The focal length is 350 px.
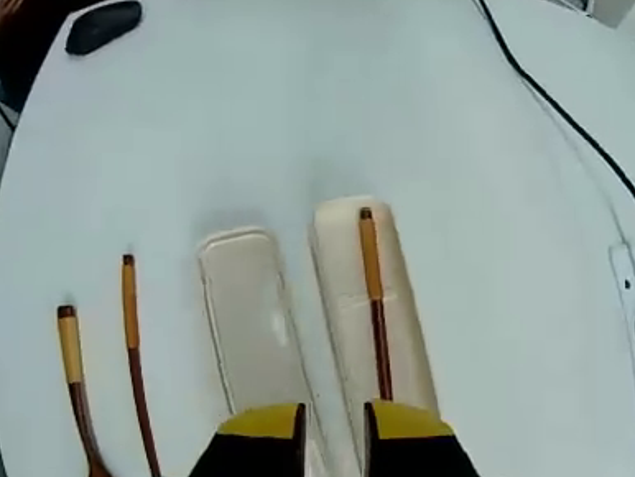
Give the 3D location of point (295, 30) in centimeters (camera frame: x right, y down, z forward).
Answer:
(-2.4, -21.2, 30.9)

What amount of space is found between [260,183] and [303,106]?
3.15 inches

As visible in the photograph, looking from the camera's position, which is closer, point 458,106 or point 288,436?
point 288,436

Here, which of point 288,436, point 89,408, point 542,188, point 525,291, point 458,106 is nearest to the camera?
point 288,436

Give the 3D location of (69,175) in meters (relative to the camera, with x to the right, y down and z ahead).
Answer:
(-0.210, -0.055, 0.238)

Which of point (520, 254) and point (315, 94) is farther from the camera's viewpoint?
point (315, 94)

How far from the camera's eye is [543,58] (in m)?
0.340

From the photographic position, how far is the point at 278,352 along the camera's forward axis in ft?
0.671

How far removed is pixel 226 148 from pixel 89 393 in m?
0.206

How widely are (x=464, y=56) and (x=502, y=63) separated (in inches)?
2.09

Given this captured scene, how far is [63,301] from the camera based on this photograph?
203 mm

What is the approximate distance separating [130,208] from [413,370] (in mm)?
224

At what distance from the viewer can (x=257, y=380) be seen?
19.8 centimetres

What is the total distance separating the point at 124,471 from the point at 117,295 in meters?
0.123

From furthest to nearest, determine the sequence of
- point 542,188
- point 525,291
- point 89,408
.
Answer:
1. point 542,188
2. point 525,291
3. point 89,408

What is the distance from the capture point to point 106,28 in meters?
0.282

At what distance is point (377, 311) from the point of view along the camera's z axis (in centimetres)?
20.5

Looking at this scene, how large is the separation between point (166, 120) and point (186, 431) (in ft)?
0.774

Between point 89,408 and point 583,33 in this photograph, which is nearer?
point 89,408

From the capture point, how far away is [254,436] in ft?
0.270

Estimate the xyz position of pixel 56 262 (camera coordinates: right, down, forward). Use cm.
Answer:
(-20.1, 1.7, 21.2)

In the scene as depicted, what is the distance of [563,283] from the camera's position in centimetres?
23.4

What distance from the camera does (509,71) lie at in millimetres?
317
